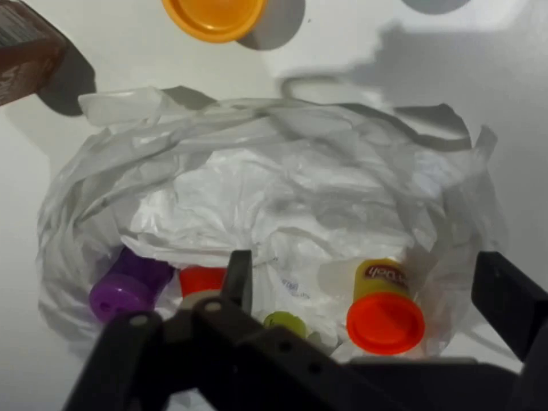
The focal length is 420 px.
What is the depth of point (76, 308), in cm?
29.9
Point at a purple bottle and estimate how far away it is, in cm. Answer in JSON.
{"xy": [127, 285], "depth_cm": 29.3}
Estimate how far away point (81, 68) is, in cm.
27.3
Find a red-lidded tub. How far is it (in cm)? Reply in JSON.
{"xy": [386, 323], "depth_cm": 27.6}
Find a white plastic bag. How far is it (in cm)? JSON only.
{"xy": [289, 177], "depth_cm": 28.3}
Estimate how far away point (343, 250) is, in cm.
30.7
